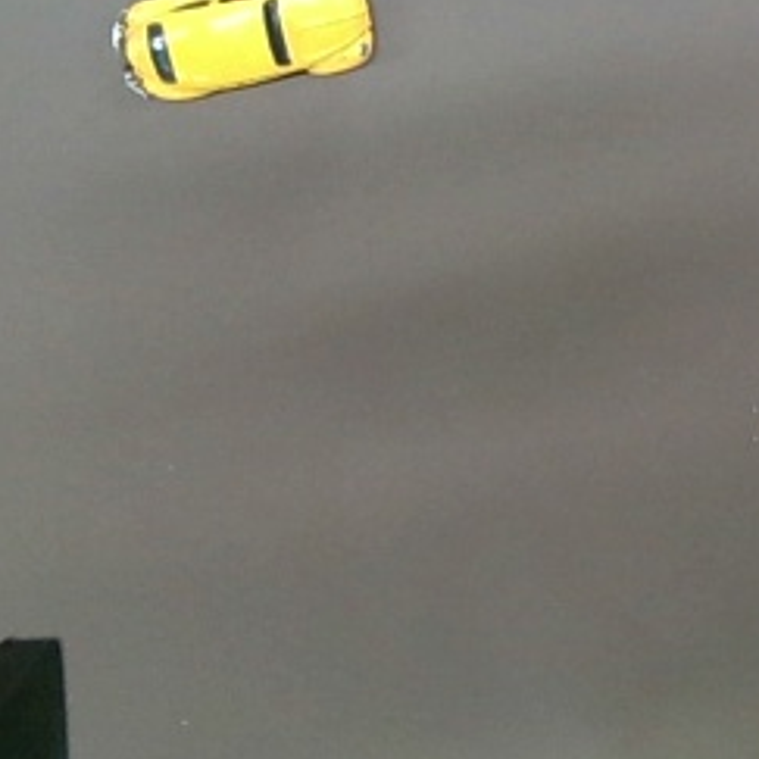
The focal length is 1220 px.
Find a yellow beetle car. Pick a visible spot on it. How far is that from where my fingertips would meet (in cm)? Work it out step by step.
Where the fingertips would meet: at (427, 658), depth ≈ 16.4 cm
Yellow beetle car: at (232, 32), depth ≈ 50.6 cm
Ahead = object depth - fingertip depth = 50.6 - 16.4 = 34.2 cm
Right of the fingertips ≈ -10.3 cm
Down from the fingertips ≈ -13.2 cm
Total distance = √(ahead² + right² + down²) = √(34.2² + (-10.3)² + (-13.2)²) = 38.1 cm
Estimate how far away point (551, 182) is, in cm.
56.2
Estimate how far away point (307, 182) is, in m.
0.56
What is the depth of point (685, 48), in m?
0.55
